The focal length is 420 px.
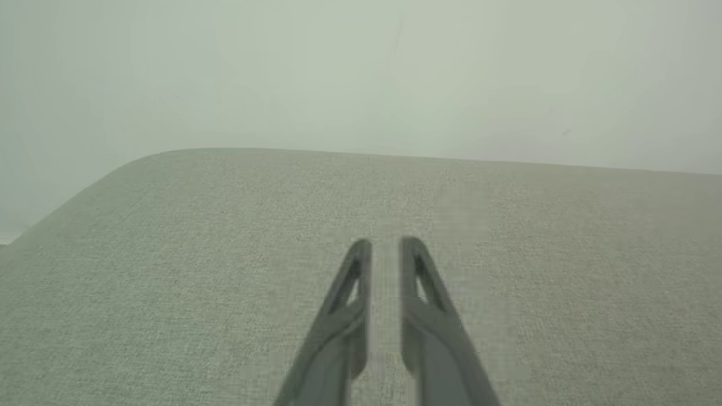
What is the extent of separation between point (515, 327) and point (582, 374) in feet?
0.145

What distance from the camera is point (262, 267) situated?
29.7 centimetres

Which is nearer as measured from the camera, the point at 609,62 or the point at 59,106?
the point at 609,62

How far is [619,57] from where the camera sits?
590mm

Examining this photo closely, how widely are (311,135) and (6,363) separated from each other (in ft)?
1.664

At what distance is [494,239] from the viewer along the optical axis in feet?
1.046

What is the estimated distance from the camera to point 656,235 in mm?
329

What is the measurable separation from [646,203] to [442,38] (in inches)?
14.08

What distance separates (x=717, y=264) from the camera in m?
0.295

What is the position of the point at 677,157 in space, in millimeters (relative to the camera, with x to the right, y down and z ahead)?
(508, -74, 638)

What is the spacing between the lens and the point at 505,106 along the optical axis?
634mm

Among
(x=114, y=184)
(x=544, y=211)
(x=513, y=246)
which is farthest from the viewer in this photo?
(x=114, y=184)

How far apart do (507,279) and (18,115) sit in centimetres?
82.0

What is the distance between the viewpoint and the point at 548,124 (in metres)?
0.638

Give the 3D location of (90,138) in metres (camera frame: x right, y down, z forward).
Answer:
(-0.452, -0.107, 0.715)

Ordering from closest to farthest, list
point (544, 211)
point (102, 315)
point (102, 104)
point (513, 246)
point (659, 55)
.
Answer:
point (102, 315), point (513, 246), point (544, 211), point (659, 55), point (102, 104)

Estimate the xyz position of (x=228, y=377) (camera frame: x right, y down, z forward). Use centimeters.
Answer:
(-7.1, 9.4, 21.9)

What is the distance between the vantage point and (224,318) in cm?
25.4

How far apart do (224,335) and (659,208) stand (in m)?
0.392

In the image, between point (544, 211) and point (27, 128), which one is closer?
point (544, 211)

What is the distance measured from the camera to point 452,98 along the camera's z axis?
63.5cm

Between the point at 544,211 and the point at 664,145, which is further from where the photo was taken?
the point at 664,145

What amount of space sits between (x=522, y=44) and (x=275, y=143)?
1.315 feet
